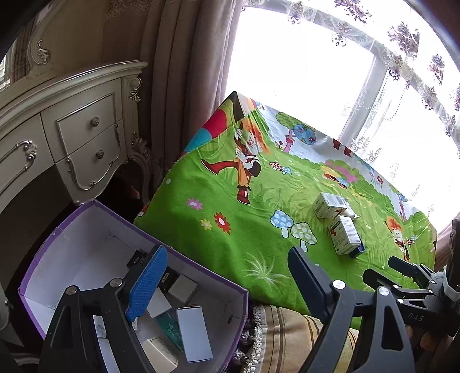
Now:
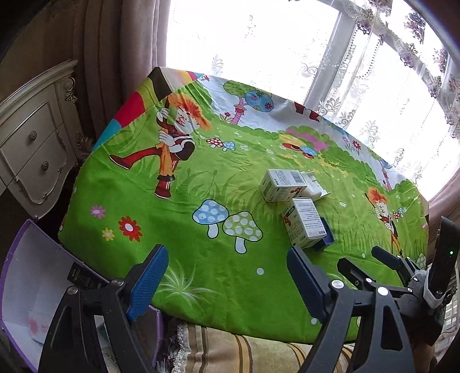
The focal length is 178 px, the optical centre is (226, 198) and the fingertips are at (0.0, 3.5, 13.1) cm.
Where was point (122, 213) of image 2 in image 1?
[216, 209]
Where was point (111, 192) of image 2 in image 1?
[205, 190]
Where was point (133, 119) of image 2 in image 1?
[220, 133]
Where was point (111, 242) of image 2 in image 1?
[209, 231]
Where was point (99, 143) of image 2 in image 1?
[194, 146]
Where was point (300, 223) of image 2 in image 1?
[344, 233]
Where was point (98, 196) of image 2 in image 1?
[193, 191]
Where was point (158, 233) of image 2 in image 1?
[244, 229]
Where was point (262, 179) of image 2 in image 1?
[316, 199]
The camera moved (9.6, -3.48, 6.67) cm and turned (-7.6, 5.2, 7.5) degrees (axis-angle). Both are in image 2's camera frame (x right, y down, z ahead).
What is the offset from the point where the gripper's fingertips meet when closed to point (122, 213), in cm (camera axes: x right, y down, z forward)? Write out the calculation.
Same point in image 1: (216, 209)
Lens distortion: too large to triangulate
Estimated depth ≈ 20.3 cm
Right of the camera ≈ -13.6 cm
Down from the camera ≈ 1.9 cm
Offset = (right, down, depth) − fingertips = (-13.6, 1.9, 20.3) − (0.0, 3.5, 13.1) = (-13.6, -1.6, 7.2) cm
Would the fingertips close on that exact spot? no
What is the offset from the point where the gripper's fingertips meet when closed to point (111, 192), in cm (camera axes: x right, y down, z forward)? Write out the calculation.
Same point in image 1: (205, 190)
Lens distortion: too large to triangulate
Estimated depth ≈ 20.5 cm
Right of the camera ≈ -15.7 cm
Down from the camera ≈ -0.8 cm
Offset = (right, down, depth) − fingertips = (-15.7, -0.8, 20.5) − (0.0, 3.5, 13.1) = (-15.7, -4.3, 7.4) cm
Would the fingertips close on that exact spot? no
